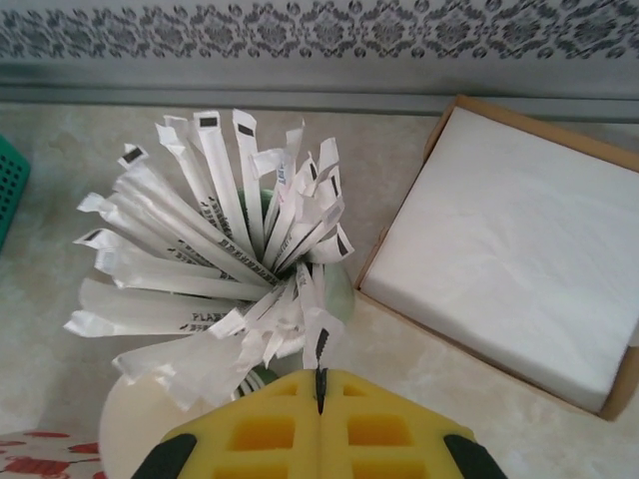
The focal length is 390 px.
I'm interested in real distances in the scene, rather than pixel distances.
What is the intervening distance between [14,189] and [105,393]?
279 mm

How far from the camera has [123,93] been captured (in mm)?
515

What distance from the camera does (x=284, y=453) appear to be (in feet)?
0.191

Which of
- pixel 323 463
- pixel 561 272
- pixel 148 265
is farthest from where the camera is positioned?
pixel 561 272

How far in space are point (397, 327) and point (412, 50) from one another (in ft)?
0.912

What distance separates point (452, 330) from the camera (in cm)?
32.1

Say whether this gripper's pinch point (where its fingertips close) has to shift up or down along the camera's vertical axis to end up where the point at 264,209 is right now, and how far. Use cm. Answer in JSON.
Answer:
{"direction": "up", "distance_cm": 5.8}

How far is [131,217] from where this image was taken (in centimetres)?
21.7

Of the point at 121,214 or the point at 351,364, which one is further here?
the point at 351,364

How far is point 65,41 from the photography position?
0.466 meters

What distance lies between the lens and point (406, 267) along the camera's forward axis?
344 mm

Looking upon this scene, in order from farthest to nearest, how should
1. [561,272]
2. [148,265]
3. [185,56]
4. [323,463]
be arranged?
[185,56], [561,272], [148,265], [323,463]

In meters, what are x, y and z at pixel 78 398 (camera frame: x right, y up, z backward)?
(-0.251, -0.161, -0.404)

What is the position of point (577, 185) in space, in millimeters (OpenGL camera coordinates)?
(221, 50, -333)

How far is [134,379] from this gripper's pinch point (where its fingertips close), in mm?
123

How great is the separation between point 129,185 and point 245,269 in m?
0.095

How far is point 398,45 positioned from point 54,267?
0.454 meters

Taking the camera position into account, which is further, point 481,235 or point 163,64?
point 163,64

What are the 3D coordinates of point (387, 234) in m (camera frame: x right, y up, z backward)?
(0.062, 0.009, -0.358)

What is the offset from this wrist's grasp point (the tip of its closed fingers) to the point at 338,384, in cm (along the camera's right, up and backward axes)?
(0.3, 0.6, 1.1)

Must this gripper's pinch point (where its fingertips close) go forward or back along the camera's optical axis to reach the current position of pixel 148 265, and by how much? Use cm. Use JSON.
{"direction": "forward", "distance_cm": 12.0}

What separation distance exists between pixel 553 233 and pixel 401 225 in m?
0.126

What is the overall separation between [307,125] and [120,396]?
0.330 metres

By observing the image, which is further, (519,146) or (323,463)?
(519,146)

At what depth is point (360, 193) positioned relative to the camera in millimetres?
411

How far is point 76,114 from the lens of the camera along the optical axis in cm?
51.2

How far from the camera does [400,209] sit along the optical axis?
364 millimetres
